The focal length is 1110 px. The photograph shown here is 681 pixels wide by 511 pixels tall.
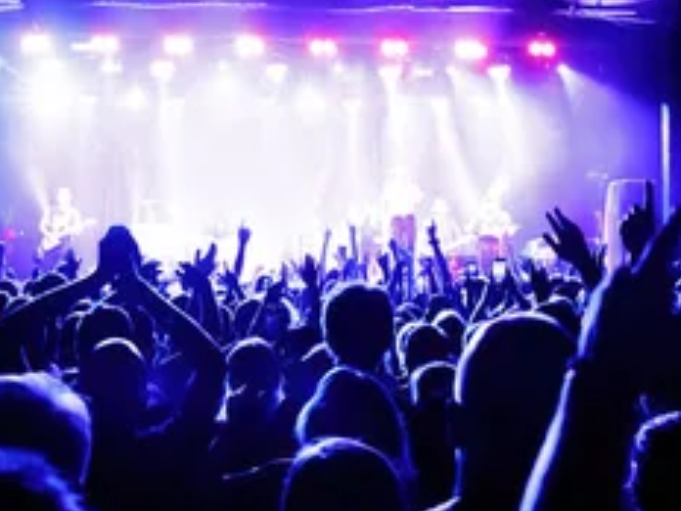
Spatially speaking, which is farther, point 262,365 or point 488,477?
point 262,365

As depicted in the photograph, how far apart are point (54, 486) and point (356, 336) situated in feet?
8.89

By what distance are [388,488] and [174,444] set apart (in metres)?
0.81

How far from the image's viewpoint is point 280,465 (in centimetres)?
321

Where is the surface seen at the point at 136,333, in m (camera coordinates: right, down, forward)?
(-0.79, 0.30, 4.25)

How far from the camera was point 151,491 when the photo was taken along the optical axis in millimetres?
2962

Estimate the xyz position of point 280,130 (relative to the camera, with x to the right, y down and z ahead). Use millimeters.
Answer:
(-1181, -2415, 21625)

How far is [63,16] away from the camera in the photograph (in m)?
16.0

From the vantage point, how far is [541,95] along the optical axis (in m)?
20.1

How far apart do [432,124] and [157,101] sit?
549cm

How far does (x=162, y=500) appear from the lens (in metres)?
2.96

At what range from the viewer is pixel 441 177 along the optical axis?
21.9 m

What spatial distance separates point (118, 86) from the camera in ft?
62.6

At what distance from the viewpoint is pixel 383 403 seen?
3251 millimetres

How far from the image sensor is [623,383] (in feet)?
4.12

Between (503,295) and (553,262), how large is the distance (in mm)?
10459

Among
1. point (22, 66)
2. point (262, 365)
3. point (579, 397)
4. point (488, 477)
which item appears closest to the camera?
point (579, 397)

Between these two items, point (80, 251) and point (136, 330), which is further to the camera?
point (80, 251)

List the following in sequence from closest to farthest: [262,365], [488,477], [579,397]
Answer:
[579,397]
[488,477]
[262,365]

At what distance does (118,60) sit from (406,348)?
13.9 m

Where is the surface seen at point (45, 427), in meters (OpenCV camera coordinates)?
(-0.54, 0.31, 1.98)

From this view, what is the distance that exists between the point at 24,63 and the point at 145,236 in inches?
151

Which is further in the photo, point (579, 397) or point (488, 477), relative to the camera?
point (488, 477)
